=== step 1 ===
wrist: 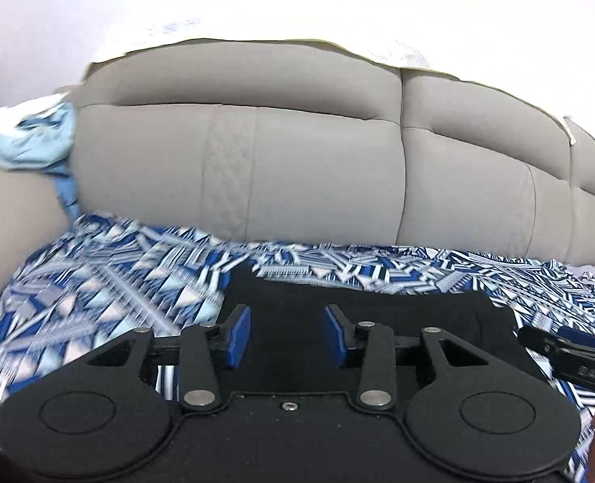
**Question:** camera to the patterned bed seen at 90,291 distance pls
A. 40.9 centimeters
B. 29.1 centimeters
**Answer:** B

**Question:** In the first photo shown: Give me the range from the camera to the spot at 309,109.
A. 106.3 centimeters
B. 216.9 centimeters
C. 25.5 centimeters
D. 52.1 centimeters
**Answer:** D

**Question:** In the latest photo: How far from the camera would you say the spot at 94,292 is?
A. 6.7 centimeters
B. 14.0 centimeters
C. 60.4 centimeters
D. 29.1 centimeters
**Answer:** D

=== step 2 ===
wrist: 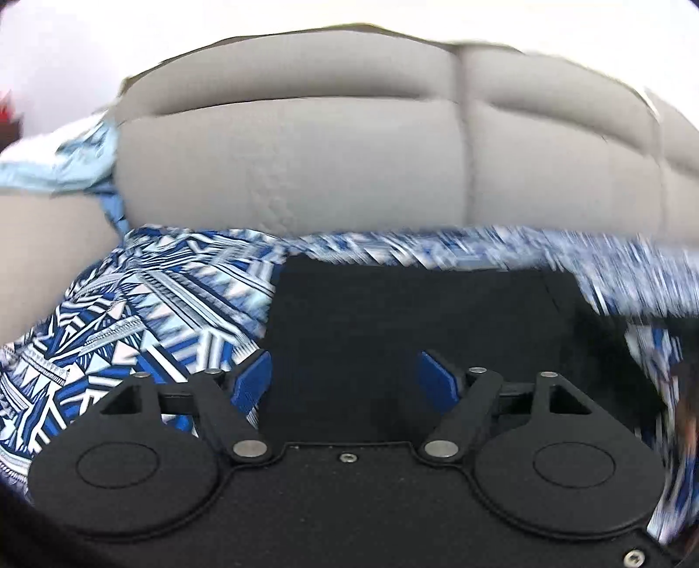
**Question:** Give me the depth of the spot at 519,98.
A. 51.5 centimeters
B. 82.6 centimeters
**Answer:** A

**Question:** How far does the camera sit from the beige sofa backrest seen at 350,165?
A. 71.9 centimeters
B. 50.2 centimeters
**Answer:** B

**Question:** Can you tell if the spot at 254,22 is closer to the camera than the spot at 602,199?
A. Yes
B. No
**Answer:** A

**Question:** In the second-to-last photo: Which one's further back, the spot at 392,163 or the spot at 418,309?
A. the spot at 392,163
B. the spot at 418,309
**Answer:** A

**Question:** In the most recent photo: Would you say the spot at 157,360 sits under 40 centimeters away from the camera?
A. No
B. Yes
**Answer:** B

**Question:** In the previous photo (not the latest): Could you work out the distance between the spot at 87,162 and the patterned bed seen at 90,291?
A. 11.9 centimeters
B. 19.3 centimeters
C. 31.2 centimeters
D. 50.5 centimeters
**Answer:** C

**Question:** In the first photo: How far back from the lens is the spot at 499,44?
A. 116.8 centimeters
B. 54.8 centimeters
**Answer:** B

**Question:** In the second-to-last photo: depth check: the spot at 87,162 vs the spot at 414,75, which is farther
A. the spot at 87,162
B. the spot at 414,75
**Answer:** B

